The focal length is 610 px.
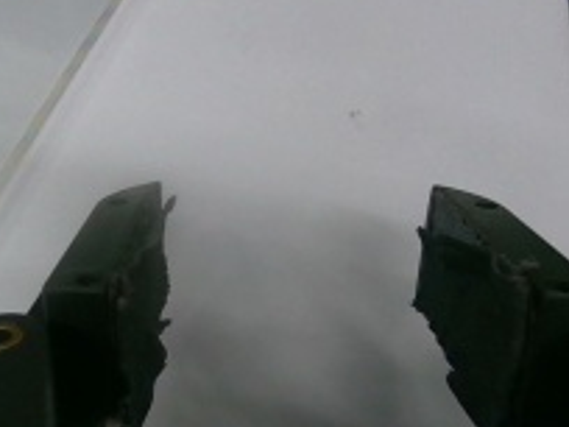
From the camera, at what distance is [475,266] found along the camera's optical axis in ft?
0.276

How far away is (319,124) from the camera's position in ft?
0.503

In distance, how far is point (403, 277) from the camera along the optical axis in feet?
0.444

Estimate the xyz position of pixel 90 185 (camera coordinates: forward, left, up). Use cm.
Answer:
(13.4, 4.4, 0.6)

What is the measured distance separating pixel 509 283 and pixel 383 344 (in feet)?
0.179

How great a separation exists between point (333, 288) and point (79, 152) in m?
0.066

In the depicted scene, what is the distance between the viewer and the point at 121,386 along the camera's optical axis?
2.88 inches

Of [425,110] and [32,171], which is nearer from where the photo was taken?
[32,171]

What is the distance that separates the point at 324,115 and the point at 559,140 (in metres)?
0.061

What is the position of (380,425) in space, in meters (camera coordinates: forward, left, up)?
(0.118, -0.018, -0.041)

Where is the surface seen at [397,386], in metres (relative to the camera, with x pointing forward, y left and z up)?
(0.123, -0.022, -0.034)

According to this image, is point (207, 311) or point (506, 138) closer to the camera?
point (207, 311)

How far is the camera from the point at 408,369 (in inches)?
4.91

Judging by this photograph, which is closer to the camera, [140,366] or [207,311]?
[140,366]

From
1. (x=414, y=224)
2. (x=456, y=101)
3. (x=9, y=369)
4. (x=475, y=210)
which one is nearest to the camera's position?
(x=9, y=369)

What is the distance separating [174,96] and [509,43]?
98mm

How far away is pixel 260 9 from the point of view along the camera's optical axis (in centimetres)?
17.1

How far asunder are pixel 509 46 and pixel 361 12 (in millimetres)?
43

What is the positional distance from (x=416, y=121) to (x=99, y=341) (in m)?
0.111

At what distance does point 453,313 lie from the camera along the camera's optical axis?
0.299ft

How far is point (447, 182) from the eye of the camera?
0.150 m

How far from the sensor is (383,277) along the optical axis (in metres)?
0.135

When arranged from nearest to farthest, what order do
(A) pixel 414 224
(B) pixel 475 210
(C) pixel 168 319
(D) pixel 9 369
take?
(D) pixel 9 369
(B) pixel 475 210
(C) pixel 168 319
(A) pixel 414 224
